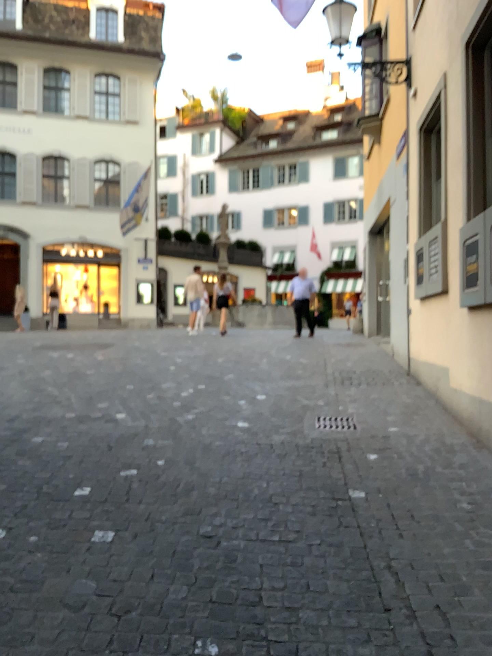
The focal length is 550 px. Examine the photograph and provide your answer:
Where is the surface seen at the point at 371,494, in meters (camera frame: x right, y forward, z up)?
(0.78, 3.42, -1.08)

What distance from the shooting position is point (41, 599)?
2244mm

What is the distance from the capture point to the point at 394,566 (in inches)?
102

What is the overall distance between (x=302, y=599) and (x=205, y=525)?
0.76 metres

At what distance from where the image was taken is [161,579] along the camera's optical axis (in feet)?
7.89

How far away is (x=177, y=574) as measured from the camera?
2451 millimetres

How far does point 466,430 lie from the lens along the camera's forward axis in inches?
184

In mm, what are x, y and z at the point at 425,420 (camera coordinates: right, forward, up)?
(1629, 4984, -897)

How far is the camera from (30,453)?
388 centimetres

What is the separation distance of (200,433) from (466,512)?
212 centimetres

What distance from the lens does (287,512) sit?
3.12 m

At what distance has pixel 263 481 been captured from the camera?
11.7ft

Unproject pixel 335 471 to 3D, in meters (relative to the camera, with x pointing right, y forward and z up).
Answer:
(0.62, 3.80, -1.04)

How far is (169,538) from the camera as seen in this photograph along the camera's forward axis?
276 centimetres

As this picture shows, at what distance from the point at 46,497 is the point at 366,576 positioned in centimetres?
184
